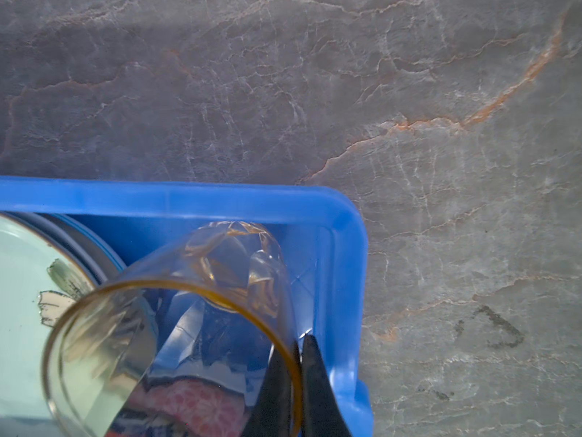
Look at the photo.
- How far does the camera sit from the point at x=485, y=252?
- 7.0 inches
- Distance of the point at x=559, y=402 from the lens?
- 7.6 inches
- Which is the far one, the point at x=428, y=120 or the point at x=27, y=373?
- the point at x=27, y=373
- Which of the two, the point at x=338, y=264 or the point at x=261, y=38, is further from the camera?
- the point at x=261, y=38
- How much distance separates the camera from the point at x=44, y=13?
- 7.1 inches
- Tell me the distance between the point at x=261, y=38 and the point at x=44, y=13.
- 6.6 inches
